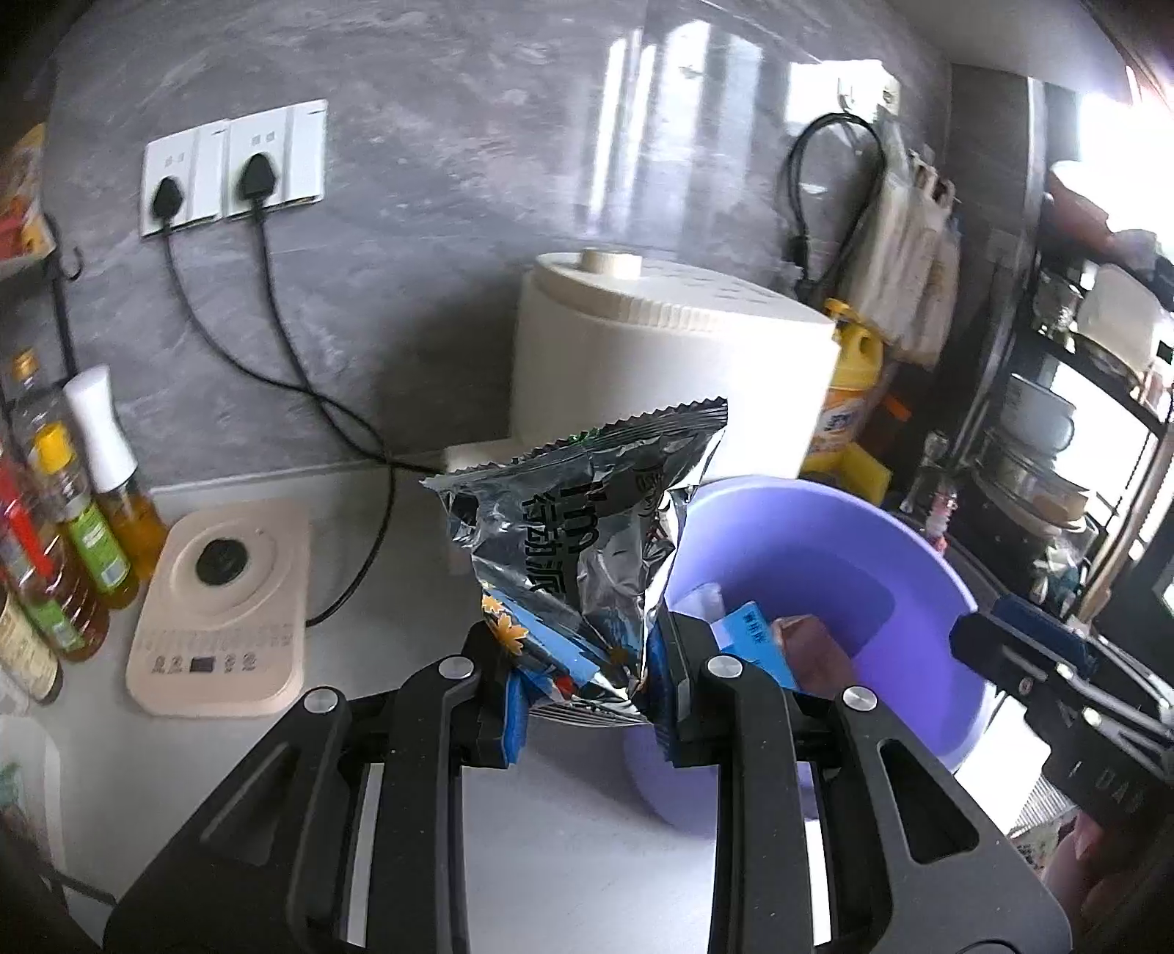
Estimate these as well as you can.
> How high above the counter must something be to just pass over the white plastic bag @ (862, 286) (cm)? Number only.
45.8
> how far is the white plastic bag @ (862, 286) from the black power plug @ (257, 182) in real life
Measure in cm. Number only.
64.4
